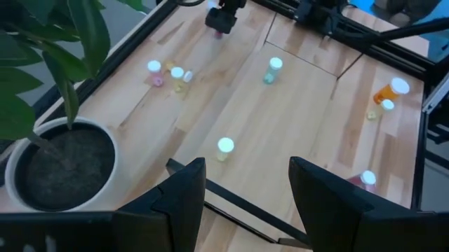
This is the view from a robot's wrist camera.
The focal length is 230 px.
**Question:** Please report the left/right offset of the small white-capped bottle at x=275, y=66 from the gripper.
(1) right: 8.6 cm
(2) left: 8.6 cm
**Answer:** 1

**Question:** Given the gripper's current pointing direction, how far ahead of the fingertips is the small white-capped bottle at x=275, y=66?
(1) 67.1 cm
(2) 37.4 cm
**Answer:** 2

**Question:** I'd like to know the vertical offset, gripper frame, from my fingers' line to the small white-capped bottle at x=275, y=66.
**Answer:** up: 1.6 cm

